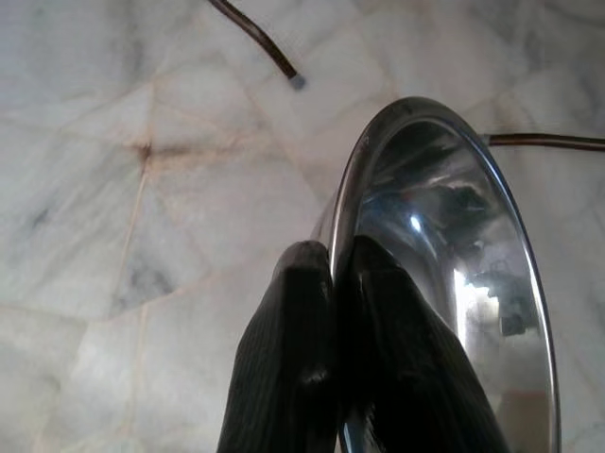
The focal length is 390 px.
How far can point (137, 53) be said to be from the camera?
766 mm

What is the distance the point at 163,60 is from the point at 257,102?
0.687 ft

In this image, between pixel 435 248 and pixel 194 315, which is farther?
pixel 194 315

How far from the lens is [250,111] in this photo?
0.739m

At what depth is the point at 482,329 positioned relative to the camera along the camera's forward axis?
0.638 feet

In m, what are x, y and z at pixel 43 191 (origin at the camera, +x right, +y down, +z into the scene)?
(-0.470, -0.064, 0.687)

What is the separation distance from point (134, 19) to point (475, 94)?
2.407 feet

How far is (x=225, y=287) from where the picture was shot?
0.667 metres

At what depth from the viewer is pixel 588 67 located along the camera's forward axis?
843mm

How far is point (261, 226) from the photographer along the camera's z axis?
69.3 cm

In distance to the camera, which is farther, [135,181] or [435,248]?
[135,181]

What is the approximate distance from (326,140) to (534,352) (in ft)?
1.981

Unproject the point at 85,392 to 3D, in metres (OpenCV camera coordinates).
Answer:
(-0.357, 0.269, 0.620)

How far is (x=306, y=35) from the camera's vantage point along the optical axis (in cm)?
80.0

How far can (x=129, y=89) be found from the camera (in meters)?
0.744

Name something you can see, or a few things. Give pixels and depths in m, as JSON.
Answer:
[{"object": "shiny steel bowl", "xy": [444, 284], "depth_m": 0.194}]

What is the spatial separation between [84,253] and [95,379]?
212 millimetres

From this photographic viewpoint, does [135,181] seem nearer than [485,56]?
Yes
